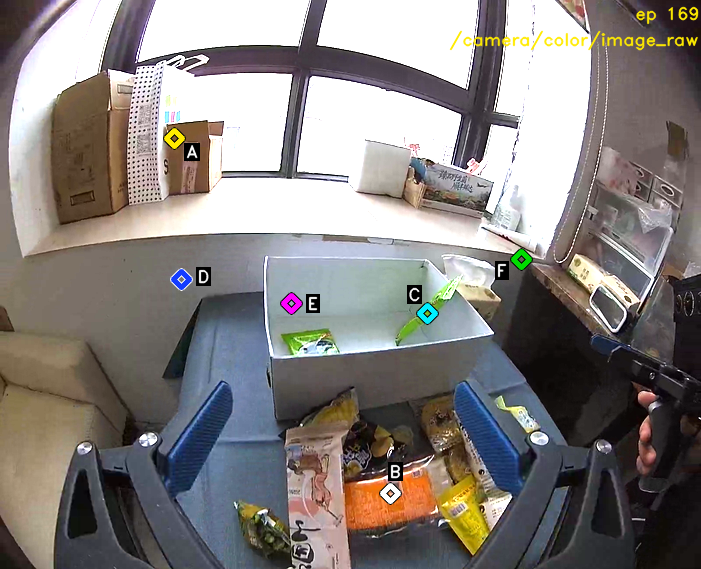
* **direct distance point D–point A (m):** 0.43
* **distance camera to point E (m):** 0.45
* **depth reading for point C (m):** 0.41
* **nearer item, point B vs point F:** point B
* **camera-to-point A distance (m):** 0.51
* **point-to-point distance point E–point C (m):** 0.22
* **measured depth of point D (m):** 0.45
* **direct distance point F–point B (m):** 0.70
